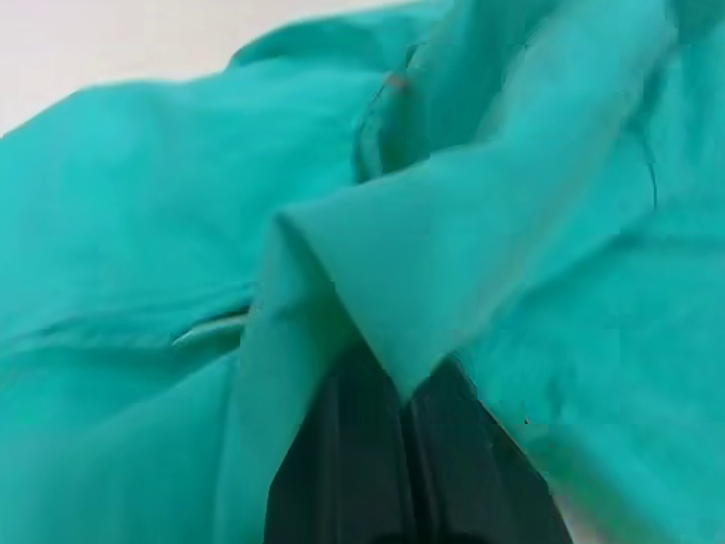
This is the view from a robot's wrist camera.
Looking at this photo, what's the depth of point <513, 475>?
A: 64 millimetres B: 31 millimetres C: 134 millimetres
A

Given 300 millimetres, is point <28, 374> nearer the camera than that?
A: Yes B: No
A

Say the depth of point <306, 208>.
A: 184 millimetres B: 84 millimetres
B

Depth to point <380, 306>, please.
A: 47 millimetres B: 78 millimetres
B

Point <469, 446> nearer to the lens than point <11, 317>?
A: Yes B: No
A

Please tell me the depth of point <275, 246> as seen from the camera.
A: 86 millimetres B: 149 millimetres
A

